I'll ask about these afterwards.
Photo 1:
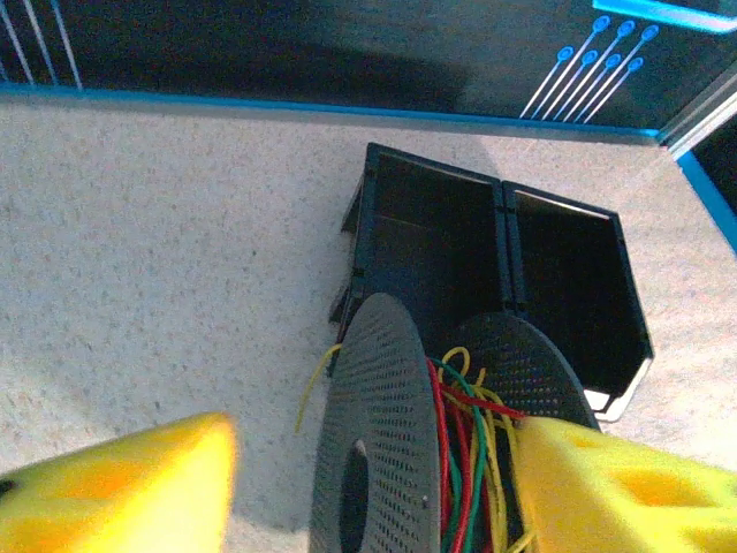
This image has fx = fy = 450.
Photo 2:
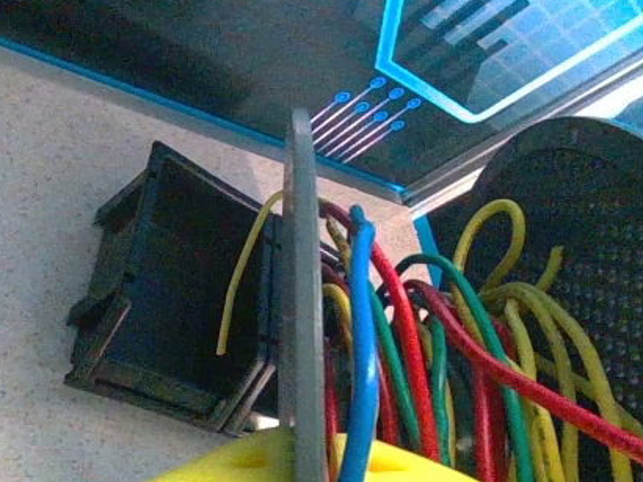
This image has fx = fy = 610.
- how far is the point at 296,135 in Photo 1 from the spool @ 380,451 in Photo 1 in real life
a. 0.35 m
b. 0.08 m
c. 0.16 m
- a
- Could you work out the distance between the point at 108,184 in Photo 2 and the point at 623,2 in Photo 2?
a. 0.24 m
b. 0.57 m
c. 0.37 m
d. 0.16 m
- b
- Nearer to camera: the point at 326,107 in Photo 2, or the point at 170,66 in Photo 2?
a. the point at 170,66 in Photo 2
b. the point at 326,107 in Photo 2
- a
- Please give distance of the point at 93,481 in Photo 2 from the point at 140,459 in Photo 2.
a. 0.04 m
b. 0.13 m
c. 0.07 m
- a
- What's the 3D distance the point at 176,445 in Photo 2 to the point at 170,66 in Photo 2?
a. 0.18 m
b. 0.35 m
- b
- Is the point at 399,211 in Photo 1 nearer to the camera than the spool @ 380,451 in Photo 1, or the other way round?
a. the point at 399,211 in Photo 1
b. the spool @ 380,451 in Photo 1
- b
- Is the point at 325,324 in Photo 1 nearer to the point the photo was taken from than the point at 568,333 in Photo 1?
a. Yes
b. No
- a
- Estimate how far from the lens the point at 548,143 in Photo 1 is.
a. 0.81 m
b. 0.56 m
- b
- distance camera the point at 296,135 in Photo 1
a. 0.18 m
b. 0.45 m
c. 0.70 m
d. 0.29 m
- b
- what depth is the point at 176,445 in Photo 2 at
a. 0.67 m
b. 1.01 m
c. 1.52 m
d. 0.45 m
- d
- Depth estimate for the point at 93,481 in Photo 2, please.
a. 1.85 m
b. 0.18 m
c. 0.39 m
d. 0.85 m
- c
